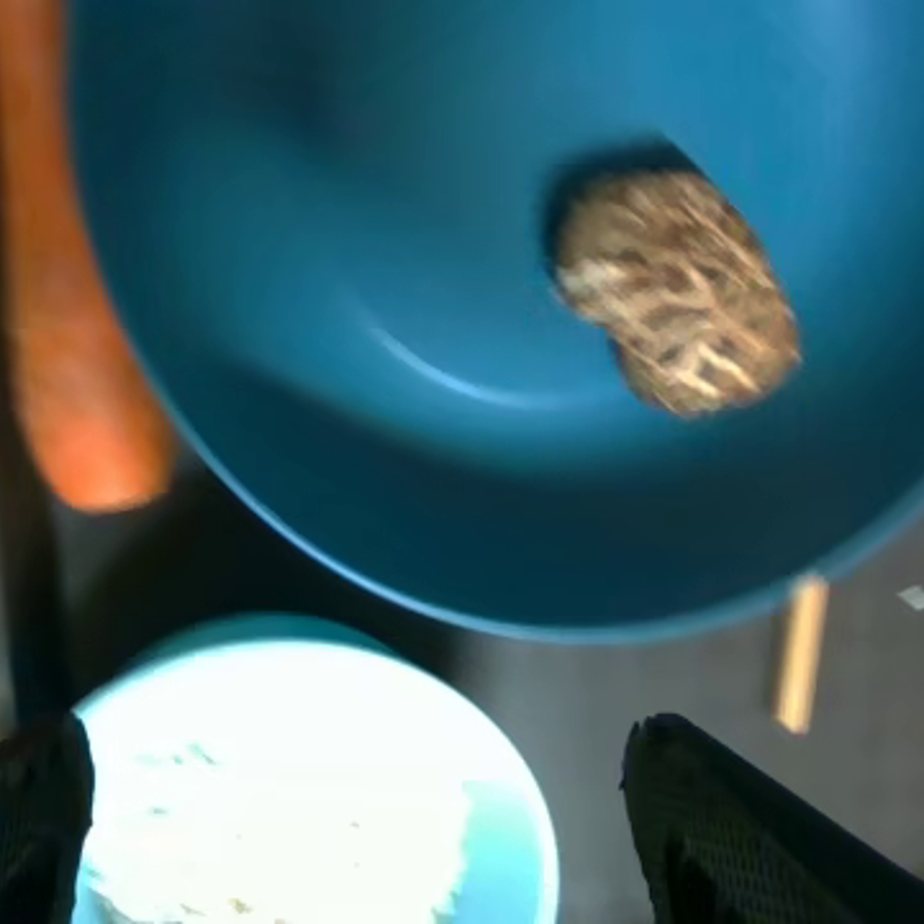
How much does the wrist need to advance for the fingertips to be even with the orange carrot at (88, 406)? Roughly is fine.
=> 0.08 m ahead.
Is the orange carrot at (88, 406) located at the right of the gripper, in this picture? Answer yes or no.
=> no
